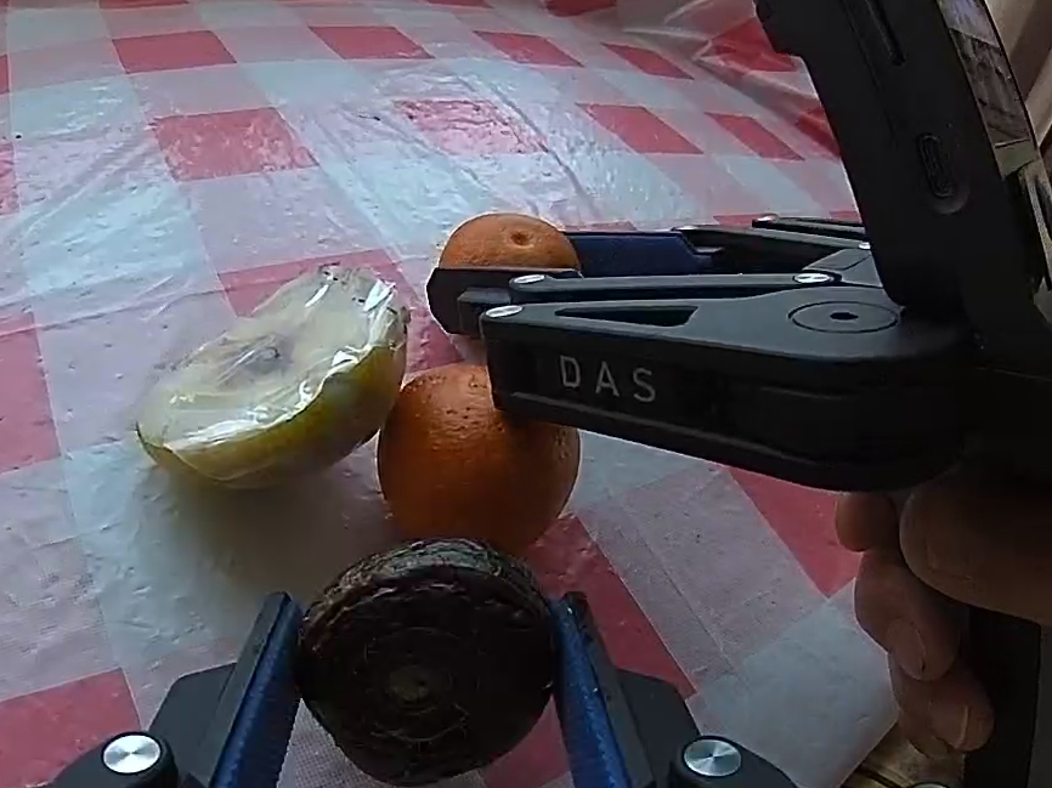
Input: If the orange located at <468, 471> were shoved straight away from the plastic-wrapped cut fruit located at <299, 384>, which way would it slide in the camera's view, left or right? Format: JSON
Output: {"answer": "right"}
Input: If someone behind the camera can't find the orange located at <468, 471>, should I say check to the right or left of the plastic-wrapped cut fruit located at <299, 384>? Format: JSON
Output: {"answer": "right"}
